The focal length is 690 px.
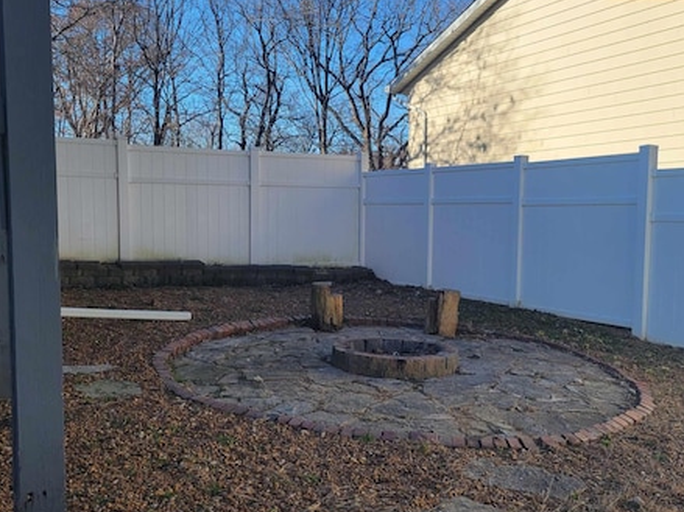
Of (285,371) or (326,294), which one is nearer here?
(285,371)

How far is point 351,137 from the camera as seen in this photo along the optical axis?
20.3m

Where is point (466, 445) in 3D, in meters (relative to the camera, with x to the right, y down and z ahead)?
(0.69, 1.05, 3.72)

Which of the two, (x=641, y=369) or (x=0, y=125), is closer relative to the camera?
(x=0, y=125)

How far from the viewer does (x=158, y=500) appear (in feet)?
9.60

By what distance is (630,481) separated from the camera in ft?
10.6

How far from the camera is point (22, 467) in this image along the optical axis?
2365mm

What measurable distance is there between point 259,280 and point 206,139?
9.88 meters

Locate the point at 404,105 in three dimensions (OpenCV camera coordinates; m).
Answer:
(1.74, -4.17, 19.06)

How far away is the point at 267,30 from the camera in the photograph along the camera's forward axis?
60.5 ft

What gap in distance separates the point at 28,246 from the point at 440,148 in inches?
478

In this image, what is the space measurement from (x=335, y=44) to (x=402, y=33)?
1.97m

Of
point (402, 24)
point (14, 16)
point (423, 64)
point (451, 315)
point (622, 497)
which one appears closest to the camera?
point (14, 16)

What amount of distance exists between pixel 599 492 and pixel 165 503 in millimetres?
1947

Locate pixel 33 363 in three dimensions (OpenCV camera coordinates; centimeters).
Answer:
(-101, 36, 235)

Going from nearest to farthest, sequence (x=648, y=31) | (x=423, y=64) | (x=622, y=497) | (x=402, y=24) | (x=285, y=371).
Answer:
(x=622, y=497)
(x=285, y=371)
(x=648, y=31)
(x=423, y=64)
(x=402, y=24)

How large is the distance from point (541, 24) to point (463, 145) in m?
2.76

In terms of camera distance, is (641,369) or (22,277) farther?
(641,369)

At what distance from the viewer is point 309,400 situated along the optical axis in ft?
14.8

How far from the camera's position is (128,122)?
56.1 feet

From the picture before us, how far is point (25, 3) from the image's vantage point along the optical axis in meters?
2.29

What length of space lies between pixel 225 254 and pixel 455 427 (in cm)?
671

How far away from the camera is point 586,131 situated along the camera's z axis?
10334mm
